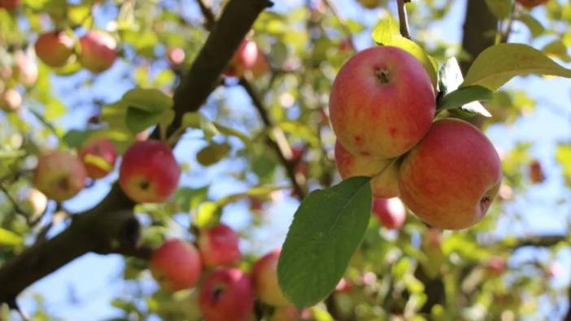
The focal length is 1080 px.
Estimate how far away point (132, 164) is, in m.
0.93
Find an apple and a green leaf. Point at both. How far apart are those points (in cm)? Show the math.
Apple: pixel (381, 102), depth ≈ 64.8 cm
Green leaf: pixel (323, 240), depth ≈ 63.8 cm
Offset in the image plane ≈ 8.9 cm
Depth offset = 64.8 − 63.8 = 1.0 cm
Total distance = √(offset in the image plane² + depth offset²) = √(8.9² + 1.0²) = 9.0 cm
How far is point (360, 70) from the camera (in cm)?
65.3
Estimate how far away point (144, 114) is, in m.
0.90
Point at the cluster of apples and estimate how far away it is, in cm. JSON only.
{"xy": [409, 140], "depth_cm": 65.5}
